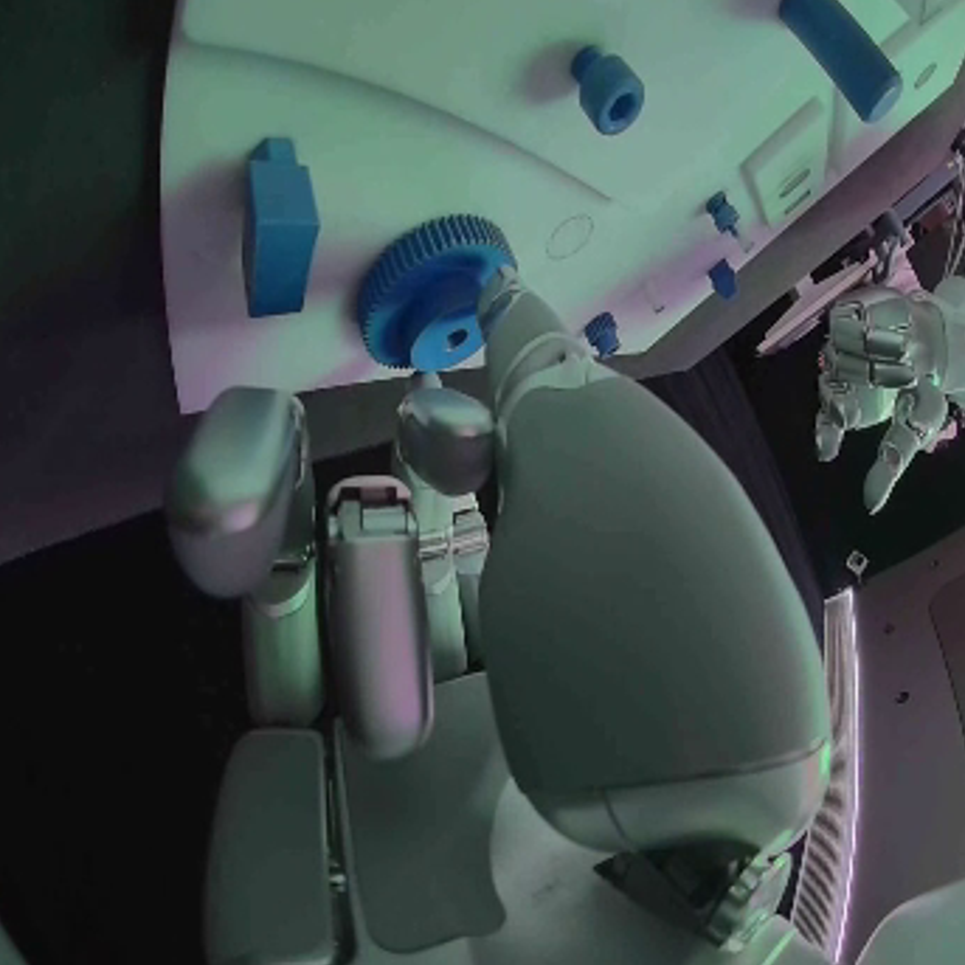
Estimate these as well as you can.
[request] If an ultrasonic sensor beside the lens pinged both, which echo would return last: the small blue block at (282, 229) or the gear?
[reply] The gear.
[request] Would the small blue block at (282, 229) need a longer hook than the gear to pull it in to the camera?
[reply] No.
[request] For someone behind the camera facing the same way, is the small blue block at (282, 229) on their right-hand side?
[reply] No.
